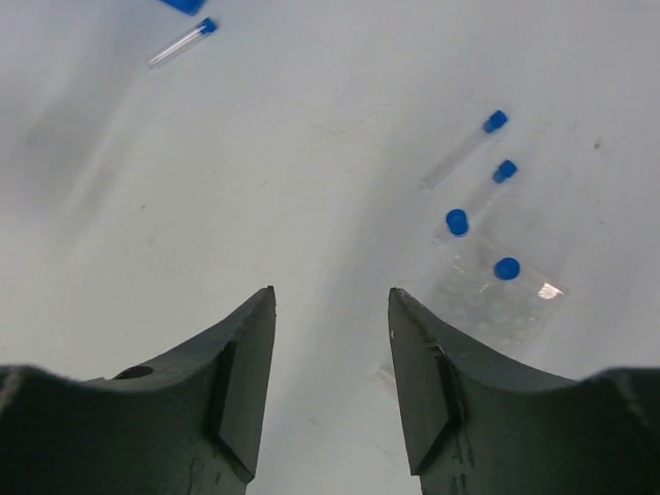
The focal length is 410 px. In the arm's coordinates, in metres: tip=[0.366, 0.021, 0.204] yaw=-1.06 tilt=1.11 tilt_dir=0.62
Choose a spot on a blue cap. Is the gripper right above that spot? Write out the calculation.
Blue cap: pixel (498, 119)
Spot straight below the gripper: (385, 317)
Offset right in the picture: about 0.096 m
Offset up in the picture: about 0.153 m
Picture right, in the arm's axes = (cos(yaw), sin(yaw)) = (cos(-1.06), sin(-1.06)) = (0.489, -0.872)
Picture up, in the arm's axes = (-sin(yaw), cos(yaw)) = (0.872, 0.489)
Move = offset right * picture right + offset up * picture up = 0.096 * (0.489, -0.872) + 0.153 * (0.872, 0.489) = (0.180, -0.009) m
Goal = tip + move = (0.366, 0.021) + (0.180, -0.009) = (0.546, 0.012) m
Distance to move = sqrt(0.180^2 + (-0.009)^2) = 0.180 m
Lined up (within 0.02 m)? 0.180 >= 0.02, so no
